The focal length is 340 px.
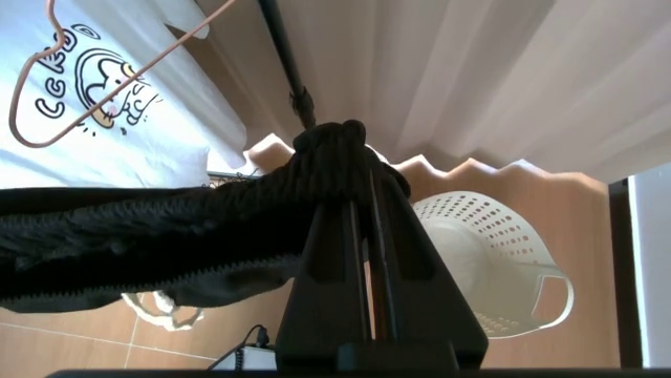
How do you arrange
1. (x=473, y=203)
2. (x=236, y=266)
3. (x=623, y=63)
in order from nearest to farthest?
1. (x=236, y=266)
2. (x=623, y=63)
3. (x=473, y=203)

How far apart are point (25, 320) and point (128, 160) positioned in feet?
3.625

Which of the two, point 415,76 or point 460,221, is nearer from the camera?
point 415,76

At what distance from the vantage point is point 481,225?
3.741ft

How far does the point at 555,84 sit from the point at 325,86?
53.2 cm

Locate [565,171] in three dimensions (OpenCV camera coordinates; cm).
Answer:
(88.0, -6.4, 128.0)

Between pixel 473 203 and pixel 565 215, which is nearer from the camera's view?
pixel 473 203

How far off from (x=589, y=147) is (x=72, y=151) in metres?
1.330

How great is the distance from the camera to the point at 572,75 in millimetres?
705

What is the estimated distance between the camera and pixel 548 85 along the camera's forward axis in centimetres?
75.2

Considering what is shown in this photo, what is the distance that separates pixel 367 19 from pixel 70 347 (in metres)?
1.524

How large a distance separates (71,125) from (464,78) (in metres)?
0.798

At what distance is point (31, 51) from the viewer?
1.549ft

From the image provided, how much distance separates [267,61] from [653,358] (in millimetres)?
1394

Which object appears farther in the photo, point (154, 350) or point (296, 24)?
point (154, 350)

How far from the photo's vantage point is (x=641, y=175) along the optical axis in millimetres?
1125

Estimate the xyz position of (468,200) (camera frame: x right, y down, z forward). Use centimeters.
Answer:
(40.6, 3.5, 102.6)

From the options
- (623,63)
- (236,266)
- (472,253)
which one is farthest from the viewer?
(472,253)

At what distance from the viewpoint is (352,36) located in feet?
2.370

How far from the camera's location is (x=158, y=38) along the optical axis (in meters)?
0.611

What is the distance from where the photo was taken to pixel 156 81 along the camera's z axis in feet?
2.060

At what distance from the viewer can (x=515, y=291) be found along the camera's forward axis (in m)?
1.014

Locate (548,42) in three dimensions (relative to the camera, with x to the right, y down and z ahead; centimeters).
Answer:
(39.1, -26.5, 61.2)
